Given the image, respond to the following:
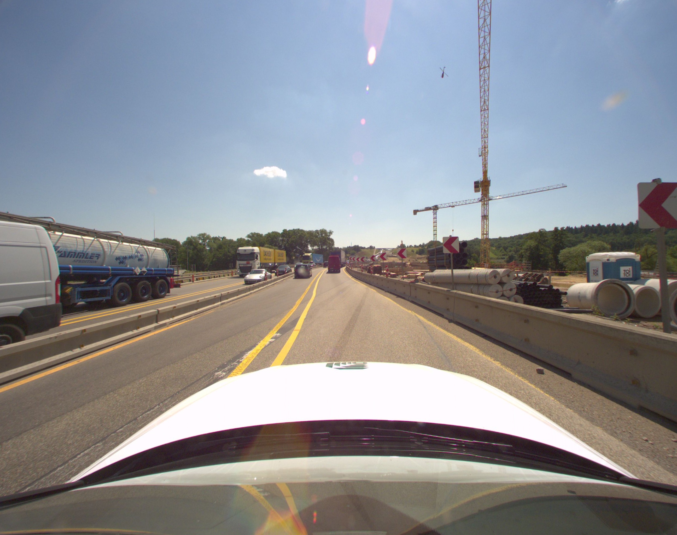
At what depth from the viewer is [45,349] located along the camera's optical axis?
4.11 metres

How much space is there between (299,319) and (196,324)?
2.87 metres

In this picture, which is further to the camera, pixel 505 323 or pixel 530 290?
pixel 530 290

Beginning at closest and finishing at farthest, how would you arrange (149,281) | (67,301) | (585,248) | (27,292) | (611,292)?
1. (27,292)
2. (67,301)
3. (611,292)
4. (149,281)
5. (585,248)

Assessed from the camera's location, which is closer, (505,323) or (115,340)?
(505,323)

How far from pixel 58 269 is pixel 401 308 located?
881 cm

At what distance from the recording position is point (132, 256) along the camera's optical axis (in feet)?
39.3

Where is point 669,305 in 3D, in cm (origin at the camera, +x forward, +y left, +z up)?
(711, -916, -109)

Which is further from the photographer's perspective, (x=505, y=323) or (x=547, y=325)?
(x=505, y=323)

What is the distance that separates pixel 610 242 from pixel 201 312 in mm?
96941

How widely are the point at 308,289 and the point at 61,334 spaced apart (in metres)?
13.0

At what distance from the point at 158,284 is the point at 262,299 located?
6.08 meters

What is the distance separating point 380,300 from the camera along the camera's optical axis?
10986mm

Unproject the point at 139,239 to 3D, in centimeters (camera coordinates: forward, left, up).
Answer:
(1300, 1045, 136)

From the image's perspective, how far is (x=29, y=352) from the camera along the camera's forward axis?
388 centimetres

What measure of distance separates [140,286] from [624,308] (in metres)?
19.6

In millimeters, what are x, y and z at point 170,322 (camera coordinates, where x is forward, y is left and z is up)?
(7154, 4875, -1573)

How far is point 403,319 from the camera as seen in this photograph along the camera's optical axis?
279 inches

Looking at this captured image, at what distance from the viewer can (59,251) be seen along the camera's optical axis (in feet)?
17.5

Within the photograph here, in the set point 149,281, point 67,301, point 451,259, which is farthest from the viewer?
point 451,259

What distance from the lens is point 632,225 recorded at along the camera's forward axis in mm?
2814

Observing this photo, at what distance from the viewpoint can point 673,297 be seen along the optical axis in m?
7.06

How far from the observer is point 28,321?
4767 mm
